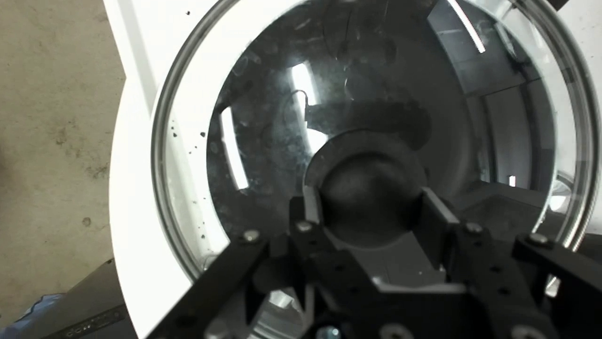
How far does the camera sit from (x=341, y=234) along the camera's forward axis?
161 mm

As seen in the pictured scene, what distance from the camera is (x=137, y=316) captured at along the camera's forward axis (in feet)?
1.42

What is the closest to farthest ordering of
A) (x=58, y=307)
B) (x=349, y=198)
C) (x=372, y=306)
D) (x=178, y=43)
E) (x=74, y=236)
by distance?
(x=372, y=306), (x=349, y=198), (x=178, y=43), (x=58, y=307), (x=74, y=236)

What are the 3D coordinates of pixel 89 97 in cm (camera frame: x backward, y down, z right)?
(-111.6, -23.6, -68.7)

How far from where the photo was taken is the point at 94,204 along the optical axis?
46.85 inches

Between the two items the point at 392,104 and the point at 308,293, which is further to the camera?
the point at 392,104

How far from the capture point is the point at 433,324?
0.09m

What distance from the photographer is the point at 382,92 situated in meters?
0.24

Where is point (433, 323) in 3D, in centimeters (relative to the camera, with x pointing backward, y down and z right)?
(-8.5, 3.8, 3.2)

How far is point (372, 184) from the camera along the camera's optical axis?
160mm

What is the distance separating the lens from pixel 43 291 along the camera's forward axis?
51.11 inches

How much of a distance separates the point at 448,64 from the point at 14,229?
155.6cm

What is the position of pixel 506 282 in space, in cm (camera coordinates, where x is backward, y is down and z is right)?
(-9.2, 3.0, 5.4)

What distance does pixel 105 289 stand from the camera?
0.84 metres

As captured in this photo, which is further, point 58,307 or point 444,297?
point 58,307

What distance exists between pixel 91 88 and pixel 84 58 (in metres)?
0.09

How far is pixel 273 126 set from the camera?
24.4 cm

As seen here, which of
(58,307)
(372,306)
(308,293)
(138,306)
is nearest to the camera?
(372,306)

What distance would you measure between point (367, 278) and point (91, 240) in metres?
1.38

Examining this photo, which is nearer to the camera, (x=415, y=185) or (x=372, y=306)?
(x=372, y=306)

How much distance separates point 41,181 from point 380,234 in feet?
4.60

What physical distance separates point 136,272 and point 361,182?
0.37 metres

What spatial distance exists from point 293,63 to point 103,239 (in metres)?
1.24
